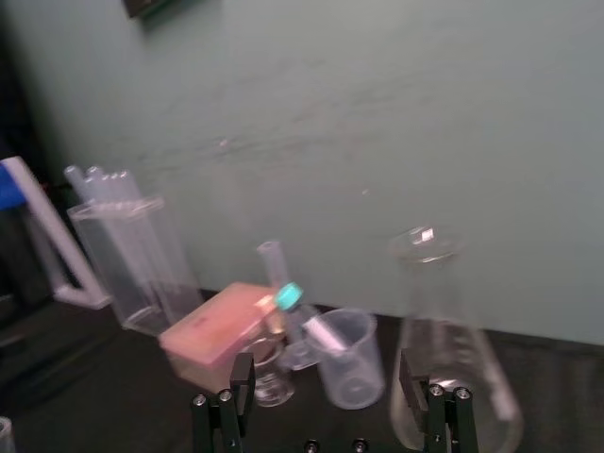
> Is the surface at (556, 340) nearer to the camera than the surface at (337, 242), or the other way round?
the surface at (556, 340)
> Could you estimate how far the surface at (138, 20) is from the camera?
about 801 millimeters
> Depth of the surface at (528, 309) from the viewer?
about 589 millimeters
